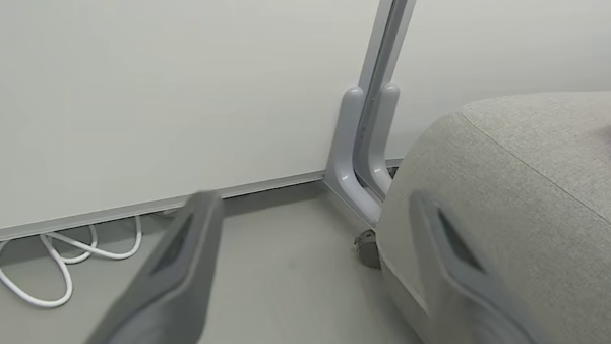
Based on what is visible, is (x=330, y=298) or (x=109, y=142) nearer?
(x=109, y=142)

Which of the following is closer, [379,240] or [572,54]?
[379,240]

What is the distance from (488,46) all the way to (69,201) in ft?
2.454

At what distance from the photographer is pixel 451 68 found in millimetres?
898

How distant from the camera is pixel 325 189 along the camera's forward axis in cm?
97.4

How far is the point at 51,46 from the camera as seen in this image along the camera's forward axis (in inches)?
21.76

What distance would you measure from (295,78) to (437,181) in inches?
11.36

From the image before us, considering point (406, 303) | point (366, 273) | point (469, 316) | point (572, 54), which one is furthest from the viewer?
point (572, 54)

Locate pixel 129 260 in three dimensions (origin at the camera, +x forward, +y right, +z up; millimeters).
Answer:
(742, -256, -129)

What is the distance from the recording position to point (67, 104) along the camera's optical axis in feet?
1.961

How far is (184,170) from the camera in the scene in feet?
2.413

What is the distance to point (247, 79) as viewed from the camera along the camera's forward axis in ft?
2.306

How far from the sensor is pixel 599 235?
41.1cm

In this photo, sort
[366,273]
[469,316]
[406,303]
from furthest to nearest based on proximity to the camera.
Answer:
[366,273] > [406,303] > [469,316]

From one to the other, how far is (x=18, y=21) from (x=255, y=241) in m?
0.457

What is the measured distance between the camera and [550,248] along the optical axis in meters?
0.437

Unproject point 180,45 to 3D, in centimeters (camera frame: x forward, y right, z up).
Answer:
(62.5, -15.4, 15.8)

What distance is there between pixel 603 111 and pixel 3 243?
817 millimetres

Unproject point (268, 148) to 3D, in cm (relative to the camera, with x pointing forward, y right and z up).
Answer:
(79.5, -5.6, 3.8)

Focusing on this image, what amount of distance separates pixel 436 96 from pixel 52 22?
2.118ft

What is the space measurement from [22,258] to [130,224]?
0.508ft

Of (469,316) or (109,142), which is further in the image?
(109,142)

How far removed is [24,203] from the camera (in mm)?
641
